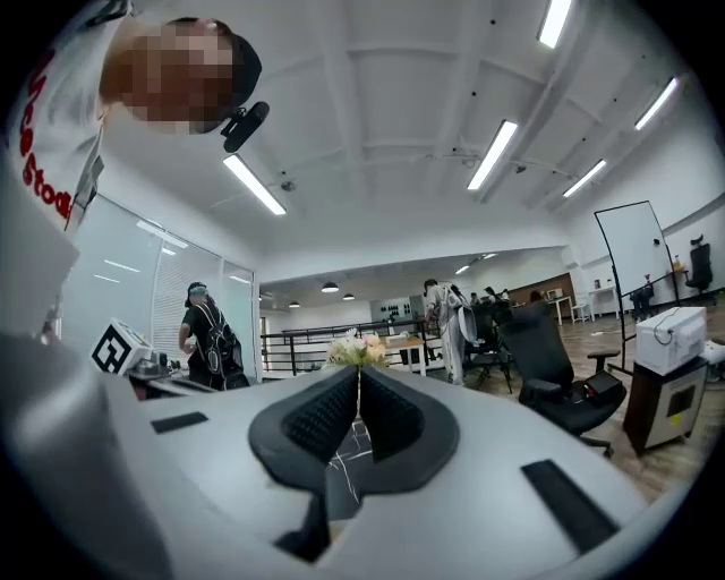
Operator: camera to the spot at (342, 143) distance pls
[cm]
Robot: 226 centimeters
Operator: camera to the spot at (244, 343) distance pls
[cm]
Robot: 280 centimeters
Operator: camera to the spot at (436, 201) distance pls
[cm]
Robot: 345 centimeters
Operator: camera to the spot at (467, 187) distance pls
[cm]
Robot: 218 centimeters
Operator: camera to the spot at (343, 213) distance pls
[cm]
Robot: 361 centimeters
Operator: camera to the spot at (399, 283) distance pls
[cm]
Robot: 460 centimeters
